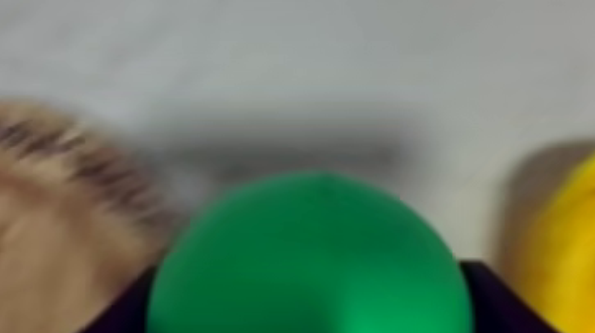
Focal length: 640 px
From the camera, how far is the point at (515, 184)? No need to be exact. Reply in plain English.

Around 38 centimeters.

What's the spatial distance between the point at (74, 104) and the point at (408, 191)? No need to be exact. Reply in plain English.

21 centimeters

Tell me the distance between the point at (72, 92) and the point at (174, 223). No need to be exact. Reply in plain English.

It's about 11 centimeters.

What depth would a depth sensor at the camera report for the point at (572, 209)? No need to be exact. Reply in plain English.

34 centimeters, roughly.

